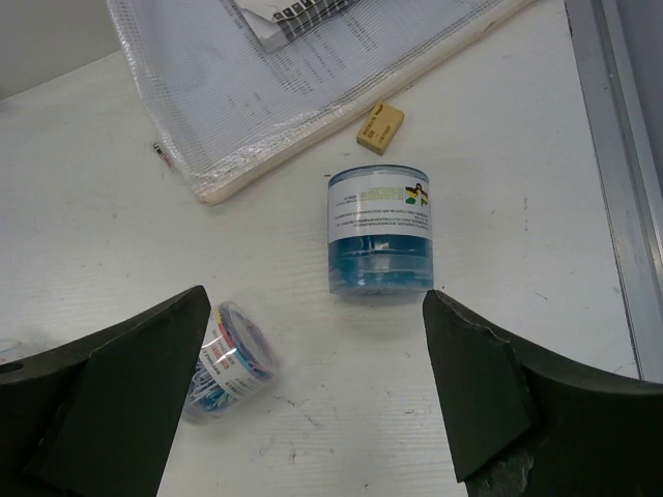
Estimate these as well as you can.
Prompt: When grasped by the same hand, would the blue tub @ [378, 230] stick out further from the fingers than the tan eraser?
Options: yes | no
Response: yes

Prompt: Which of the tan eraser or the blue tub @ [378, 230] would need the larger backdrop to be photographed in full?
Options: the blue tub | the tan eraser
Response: the blue tub

